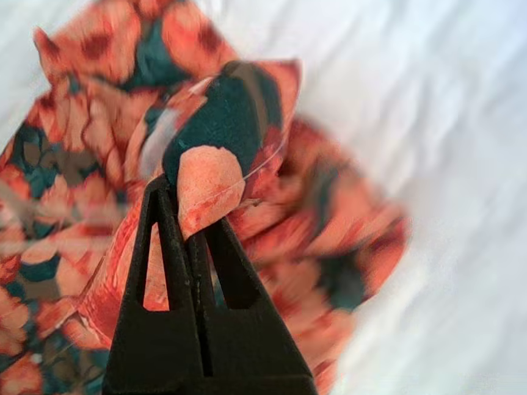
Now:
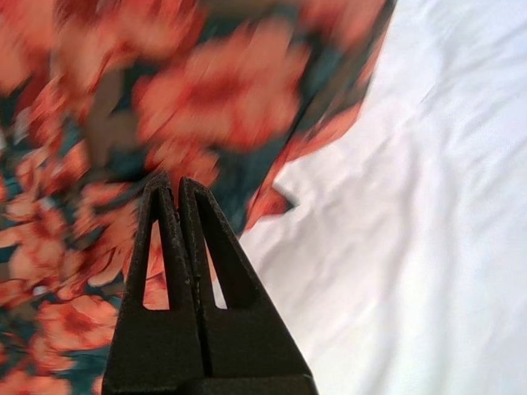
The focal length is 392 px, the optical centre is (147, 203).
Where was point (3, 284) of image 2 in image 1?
[55, 303]
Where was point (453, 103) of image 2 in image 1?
out of view
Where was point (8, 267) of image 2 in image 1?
[56, 284]
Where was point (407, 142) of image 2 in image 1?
out of view
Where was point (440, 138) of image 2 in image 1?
out of view
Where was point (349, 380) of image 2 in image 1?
out of view
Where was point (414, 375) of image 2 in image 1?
out of view
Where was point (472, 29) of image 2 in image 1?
out of view
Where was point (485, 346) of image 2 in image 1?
out of view
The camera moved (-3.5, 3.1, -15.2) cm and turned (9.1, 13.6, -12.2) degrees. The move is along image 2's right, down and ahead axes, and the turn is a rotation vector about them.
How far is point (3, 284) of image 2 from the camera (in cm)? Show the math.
Same point in image 1: (55, 303)
Lens distortion: small
Without the rotation = (55, 303) rotated by (-9.1, -13.6, 12.2) degrees = (-89, 350)
Shift in x = -89 − 3 = -92 px
Pixels from centre = -89 − 147 = -236 px
Depth = (focal length × move right − pixels from centre × move ahead) ÷ shift = (392 × (-3.5) − (-236) × (-15.2)) ÷ (-92) = (-1372 − 3587.2) ÷ (-92) = -4959.2 ÷ (-92) = 53.9 cm
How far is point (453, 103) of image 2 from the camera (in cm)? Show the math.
Same point in image 1: out of view, so can't triangulate
Depth ≈ 57.6 cm
